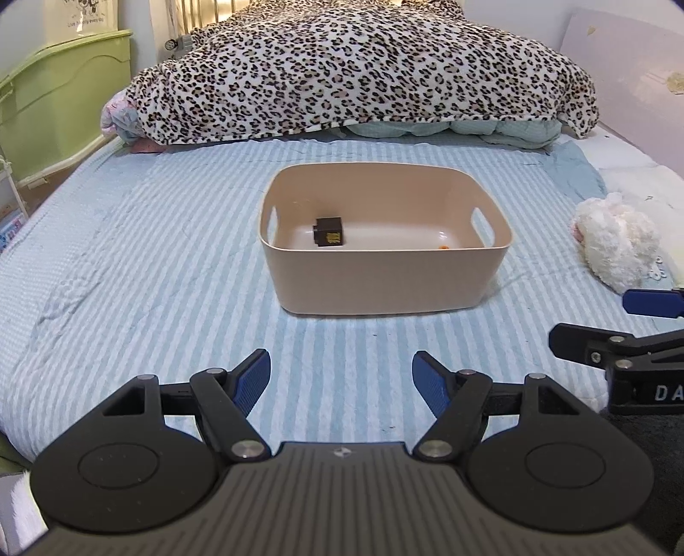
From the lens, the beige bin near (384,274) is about 0.330 m away.
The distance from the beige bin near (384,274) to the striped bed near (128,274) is 0.410 m.
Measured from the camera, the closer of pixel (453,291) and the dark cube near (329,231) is pixel (453,291).
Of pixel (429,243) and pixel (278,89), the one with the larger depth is pixel (278,89).
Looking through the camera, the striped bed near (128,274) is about 0.438 m away.
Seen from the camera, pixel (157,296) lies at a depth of 0.407 m.
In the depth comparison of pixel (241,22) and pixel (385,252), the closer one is pixel (385,252).
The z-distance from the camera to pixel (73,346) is 0.336 m.
